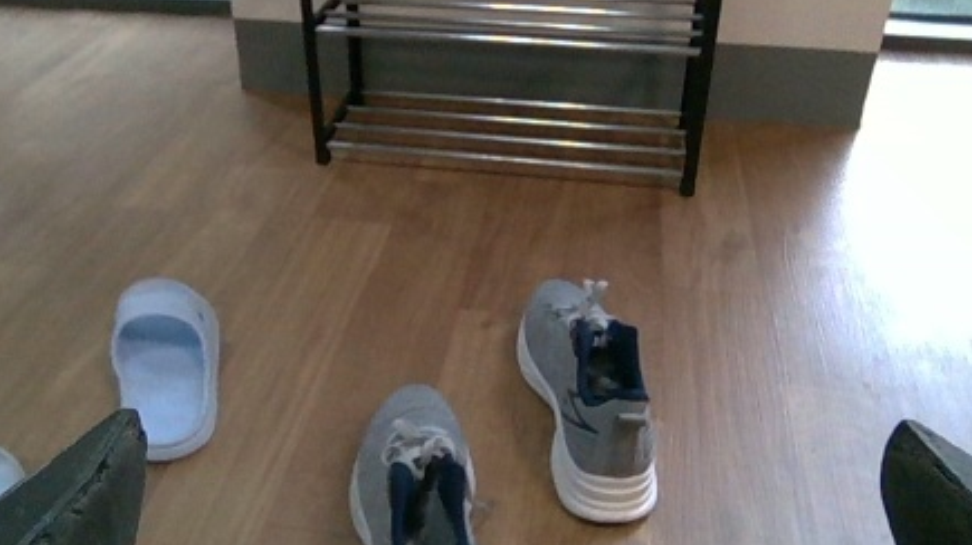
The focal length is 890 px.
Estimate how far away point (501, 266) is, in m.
1.030
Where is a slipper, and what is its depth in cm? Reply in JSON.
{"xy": [166, 327], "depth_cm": 88.0}
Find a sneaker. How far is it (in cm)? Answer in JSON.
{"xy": [410, 494], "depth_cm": 61.7}
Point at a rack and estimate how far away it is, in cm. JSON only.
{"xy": [494, 132], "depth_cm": 134.1}
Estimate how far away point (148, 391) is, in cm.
83.8
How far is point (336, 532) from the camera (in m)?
0.731
